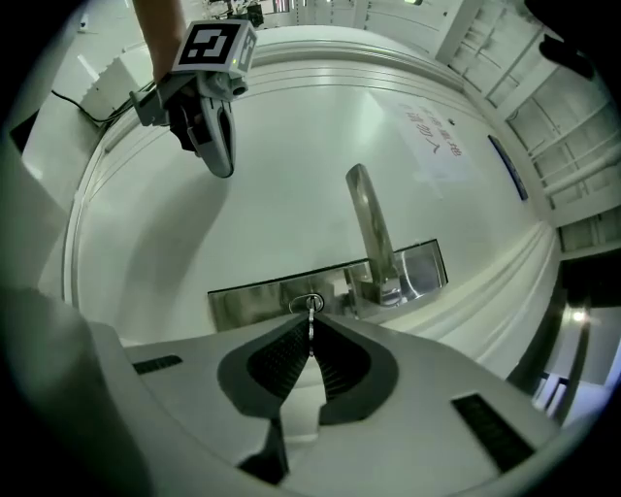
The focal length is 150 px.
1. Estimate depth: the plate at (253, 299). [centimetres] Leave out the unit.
16.2
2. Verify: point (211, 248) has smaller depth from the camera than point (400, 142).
yes
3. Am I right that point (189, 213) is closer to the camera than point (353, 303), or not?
no
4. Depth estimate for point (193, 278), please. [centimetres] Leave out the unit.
17.3
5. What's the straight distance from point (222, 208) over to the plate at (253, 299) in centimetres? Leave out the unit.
13.8
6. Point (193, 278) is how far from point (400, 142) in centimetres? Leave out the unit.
41.7
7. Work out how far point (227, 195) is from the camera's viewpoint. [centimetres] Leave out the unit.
19.7
